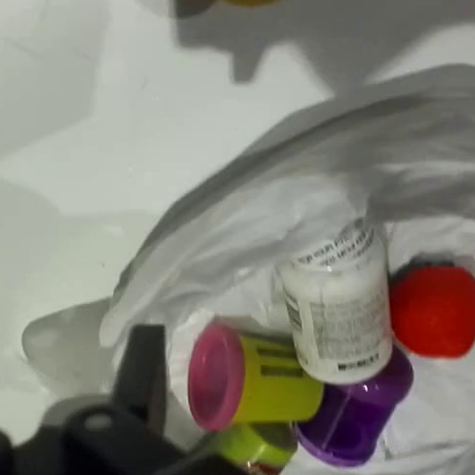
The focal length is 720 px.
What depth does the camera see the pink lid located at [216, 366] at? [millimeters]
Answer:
336 millimeters.
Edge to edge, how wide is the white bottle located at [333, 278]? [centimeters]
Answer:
4.3 centimeters.
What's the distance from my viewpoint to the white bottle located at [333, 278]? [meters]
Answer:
0.288 meters.
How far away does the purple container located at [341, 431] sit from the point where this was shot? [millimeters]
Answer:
354 millimeters.
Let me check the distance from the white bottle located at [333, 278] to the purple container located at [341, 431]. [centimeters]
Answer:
10.3 centimeters.
